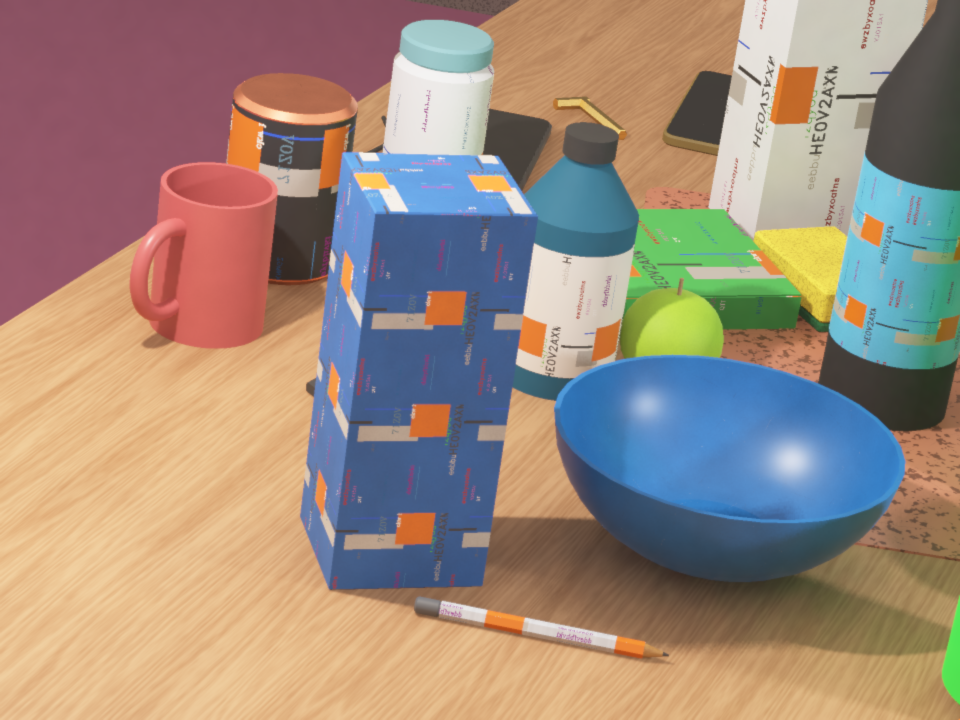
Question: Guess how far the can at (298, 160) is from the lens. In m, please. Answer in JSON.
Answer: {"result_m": 1.66}

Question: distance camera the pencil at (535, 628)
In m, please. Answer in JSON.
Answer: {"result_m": 1.37}

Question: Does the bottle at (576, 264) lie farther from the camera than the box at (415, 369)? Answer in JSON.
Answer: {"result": true}

